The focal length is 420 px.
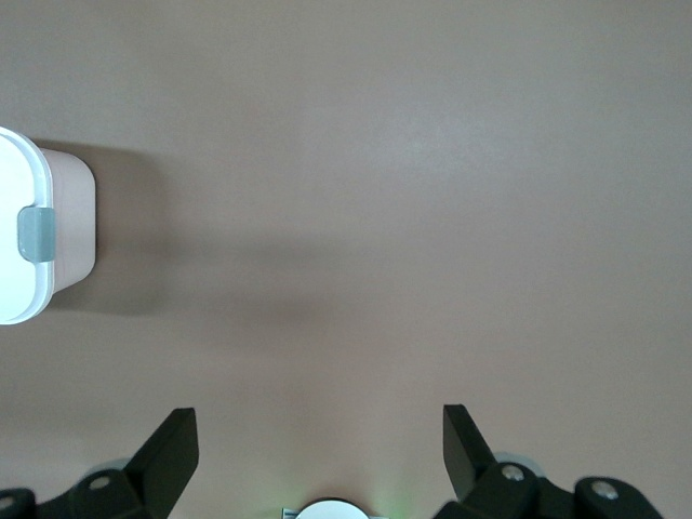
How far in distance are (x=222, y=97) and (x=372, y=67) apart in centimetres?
22.0

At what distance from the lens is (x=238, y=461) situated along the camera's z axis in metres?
0.71

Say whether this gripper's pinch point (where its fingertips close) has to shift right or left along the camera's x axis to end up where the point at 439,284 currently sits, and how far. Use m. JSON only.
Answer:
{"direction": "right", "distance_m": 0.150}

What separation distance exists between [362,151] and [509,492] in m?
0.56

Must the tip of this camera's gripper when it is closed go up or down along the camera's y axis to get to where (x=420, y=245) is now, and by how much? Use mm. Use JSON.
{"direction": "up", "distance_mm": 83}

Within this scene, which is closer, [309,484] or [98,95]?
[98,95]

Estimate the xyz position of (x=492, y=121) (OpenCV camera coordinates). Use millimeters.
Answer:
(206, -200, 597)

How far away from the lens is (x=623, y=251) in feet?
2.05

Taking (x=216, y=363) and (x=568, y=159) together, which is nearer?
(x=568, y=159)

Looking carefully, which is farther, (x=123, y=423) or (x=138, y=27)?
(x=123, y=423)

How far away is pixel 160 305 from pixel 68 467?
0.35m

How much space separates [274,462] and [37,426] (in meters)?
0.41

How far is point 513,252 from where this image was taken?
63.1 cm

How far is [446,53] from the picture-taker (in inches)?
22.91

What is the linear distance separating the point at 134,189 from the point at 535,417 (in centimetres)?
73.0

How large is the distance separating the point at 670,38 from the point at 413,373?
60.0 centimetres

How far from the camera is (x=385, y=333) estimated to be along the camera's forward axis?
2.168ft

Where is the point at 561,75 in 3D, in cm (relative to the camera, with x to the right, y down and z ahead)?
(29.9, -26.2, 58.3)

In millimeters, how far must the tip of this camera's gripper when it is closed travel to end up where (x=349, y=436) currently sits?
581

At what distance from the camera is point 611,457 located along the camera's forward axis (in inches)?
27.10

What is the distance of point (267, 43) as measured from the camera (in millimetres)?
586

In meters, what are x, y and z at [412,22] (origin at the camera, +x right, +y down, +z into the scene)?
(0.088, -0.332, 0.576)

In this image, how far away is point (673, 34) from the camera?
569mm

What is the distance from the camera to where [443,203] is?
621 millimetres

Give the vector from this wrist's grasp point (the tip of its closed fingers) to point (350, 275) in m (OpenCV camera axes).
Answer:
(0.014, -0.038, 0.481)
